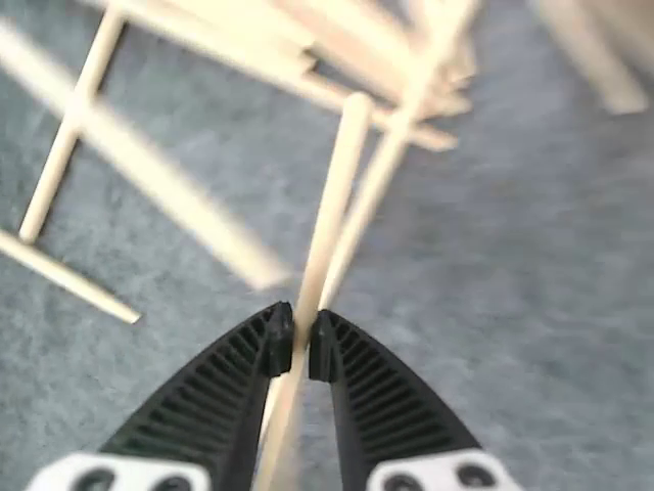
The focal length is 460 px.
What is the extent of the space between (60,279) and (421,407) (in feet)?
0.459

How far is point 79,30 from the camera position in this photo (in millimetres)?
144

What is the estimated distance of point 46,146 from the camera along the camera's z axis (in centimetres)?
15.5

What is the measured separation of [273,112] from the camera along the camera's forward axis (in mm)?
154

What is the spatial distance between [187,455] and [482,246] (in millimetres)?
126

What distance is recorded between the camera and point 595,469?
202 mm

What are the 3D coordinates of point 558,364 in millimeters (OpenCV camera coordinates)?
(89, 48, 186)

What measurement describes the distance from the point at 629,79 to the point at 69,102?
184 mm

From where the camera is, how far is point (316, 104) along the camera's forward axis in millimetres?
153

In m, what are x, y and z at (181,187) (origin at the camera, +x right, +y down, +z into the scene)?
(-0.054, -0.020, 0.161)

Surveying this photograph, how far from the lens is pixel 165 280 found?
0.172 metres

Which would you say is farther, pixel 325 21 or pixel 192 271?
pixel 192 271

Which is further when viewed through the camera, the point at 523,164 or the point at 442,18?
the point at 523,164

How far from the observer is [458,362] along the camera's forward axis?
18.5 cm

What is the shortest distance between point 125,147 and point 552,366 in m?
0.181

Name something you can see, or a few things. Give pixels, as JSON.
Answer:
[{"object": "held chopstick", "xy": [331, 204]}]

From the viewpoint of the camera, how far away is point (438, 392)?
18.9 cm
